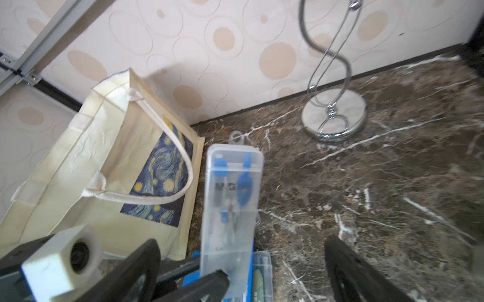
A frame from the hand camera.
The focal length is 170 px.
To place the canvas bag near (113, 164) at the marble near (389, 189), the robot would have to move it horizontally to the right in the image.
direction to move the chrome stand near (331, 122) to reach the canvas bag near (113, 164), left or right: left
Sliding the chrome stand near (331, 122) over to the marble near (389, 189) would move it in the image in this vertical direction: down.
